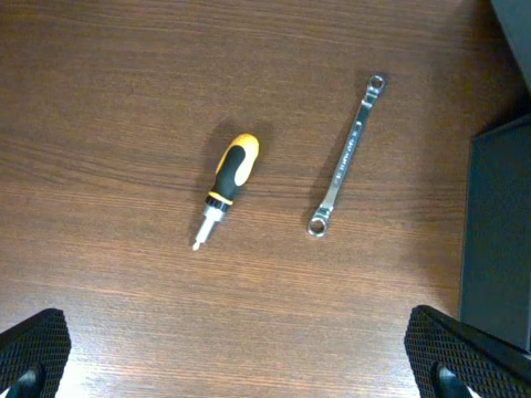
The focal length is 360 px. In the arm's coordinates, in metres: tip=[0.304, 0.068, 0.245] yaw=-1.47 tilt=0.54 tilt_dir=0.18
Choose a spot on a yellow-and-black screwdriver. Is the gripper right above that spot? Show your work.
Yellow-and-black screwdriver: pixel (235, 165)
Spot straight below the gripper: (249, 257)
Offset right in the picture ≈ -0.015 m
Offset up in the picture ≈ 0.085 m
Picture right, in the arm's axes = (cos(yaw), sin(yaw)) = (cos(-1.47), sin(-1.47)) = (0.101, -0.995)
Picture up, in the arm's axes = (-sin(yaw), cos(yaw)) = (0.995, 0.101)
Move = offset right * picture right + offset up * picture up = -0.015 * (0.101, -0.995) + 0.085 * (0.995, 0.101) = (0.083, 0.024) m
New position = tip + move = (0.304, 0.068) + (0.083, 0.024) = (0.387, 0.092) m
Distance to move = sqrt(0.083^2 + 0.024^2) = 0.086 m
Lined up (within 0.02 m)? 0.086 >= 0.02, so no
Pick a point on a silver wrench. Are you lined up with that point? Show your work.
Silver wrench: pixel (321, 217)
Spot straight below the gripper: (249, 257)
Offset right in the picture ≈ 0.067 m
Offset up in the picture ≈ 0.039 m
Picture right, in the arm's axes = (cos(yaw), sin(yaw)) = (cos(-1.47), sin(-1.47)) = (0.101, -0.995)
Picture up, in the arm's axes = (-sin(yaw), cos(yaw)) = (0.995, 0.101)
Move = offset right * picture right + offset up * picture up = 0.067 * (0.101, -0.995) + 0.039 * (0.995, 0.101) = (0.046, -0.063) m
New position = tip + move = (0.304, 0.068) + (0.046, -0.063) = (0.350, 0.005) m
Distance to move = sqrt(0.046^2 + (-0.063)^2) = 0.078 m
Lined up (within 0.02 m)? 0.078 >= 0.02, so no
